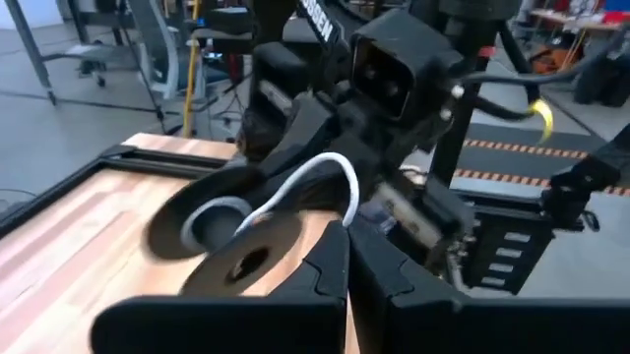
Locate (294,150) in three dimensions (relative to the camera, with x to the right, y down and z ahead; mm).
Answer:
(-14, -18, 201)

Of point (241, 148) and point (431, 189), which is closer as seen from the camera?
point (431, 189)

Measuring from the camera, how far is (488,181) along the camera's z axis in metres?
1.958

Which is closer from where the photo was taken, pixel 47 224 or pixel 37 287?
pixel 37 287

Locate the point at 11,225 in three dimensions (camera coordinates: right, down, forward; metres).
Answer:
(-0.518, 0.077, 0.533)

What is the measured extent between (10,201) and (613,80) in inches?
197.90

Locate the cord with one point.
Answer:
(353, 199)

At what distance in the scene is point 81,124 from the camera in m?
2.492

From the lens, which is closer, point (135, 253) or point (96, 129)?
point (135, 253)

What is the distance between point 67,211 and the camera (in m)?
0.580

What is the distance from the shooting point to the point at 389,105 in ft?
0.640

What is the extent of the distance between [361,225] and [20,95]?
397.4cm

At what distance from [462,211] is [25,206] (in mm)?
717

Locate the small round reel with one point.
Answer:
[237,250]

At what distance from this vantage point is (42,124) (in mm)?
2451

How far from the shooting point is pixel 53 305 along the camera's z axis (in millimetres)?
424

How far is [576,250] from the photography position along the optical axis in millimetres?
1577

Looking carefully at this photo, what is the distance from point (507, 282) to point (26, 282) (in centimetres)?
85.3

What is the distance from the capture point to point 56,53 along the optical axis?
107.96 inches
